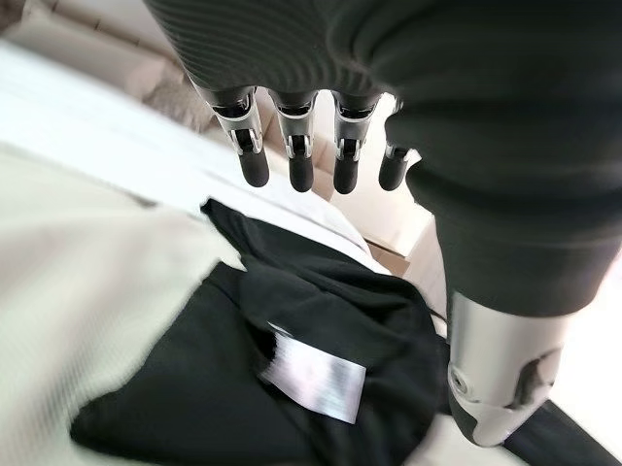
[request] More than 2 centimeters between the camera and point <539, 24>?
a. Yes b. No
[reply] a. Yes
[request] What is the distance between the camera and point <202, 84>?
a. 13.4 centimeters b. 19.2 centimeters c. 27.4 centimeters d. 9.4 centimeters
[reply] d. 9.4 centimeters
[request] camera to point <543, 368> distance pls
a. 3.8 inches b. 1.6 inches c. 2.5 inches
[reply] c. 2.5 inches
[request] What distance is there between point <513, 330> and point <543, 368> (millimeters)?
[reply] 13 millimeters
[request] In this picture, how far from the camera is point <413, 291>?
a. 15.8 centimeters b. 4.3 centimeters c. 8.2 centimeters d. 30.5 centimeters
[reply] d. 30.5 centimeters
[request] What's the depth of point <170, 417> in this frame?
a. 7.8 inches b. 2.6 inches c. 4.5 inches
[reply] c. 4.5 inches
